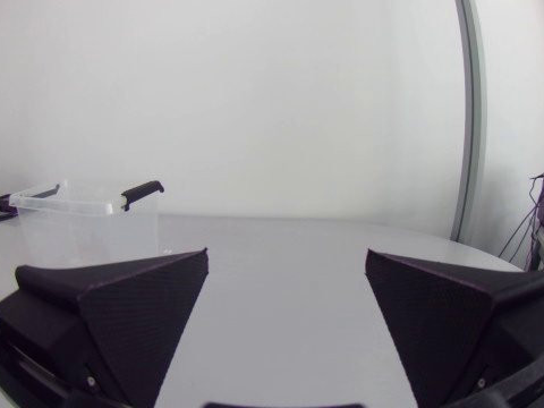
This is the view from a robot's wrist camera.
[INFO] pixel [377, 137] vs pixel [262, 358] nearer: Pixel [262, 358]
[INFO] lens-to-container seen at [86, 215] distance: 25.9 cm
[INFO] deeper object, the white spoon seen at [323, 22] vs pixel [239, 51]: No white spoon visible
